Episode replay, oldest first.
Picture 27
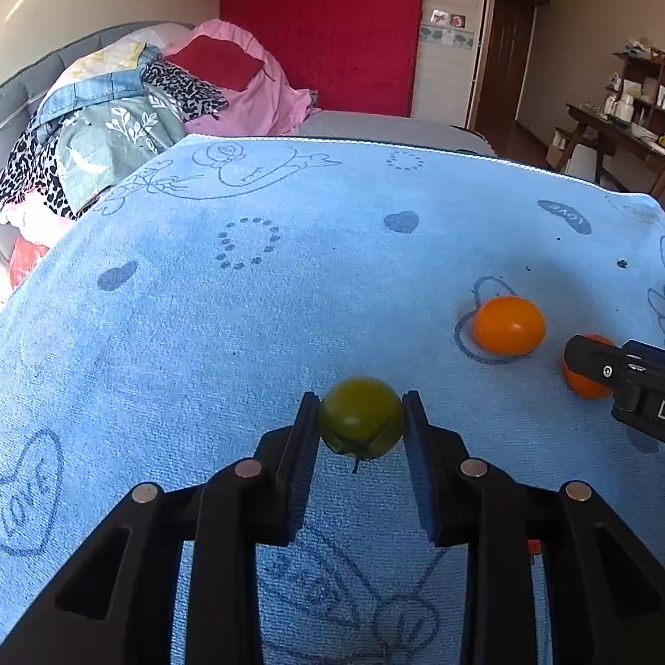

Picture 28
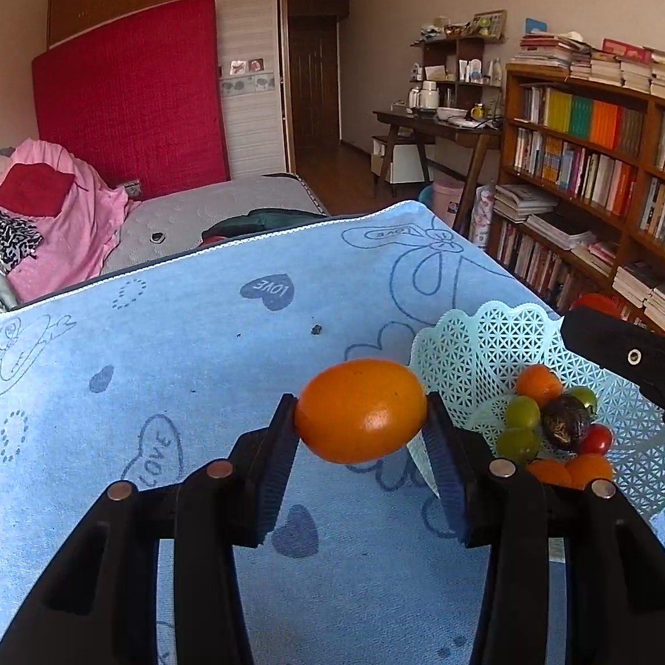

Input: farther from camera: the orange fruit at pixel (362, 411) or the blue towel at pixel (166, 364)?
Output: the blue towel
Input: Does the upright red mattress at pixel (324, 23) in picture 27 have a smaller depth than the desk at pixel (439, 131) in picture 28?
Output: nope
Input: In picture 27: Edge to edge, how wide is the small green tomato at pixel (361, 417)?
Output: around 3.0 centimeters
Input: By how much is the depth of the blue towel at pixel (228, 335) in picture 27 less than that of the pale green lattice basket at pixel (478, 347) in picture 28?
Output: 8.8 centimeters
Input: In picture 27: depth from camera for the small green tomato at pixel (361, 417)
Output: around 10.9 centimeters
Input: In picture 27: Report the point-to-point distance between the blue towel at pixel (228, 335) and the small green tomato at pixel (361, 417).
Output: around 11.2 centimeters
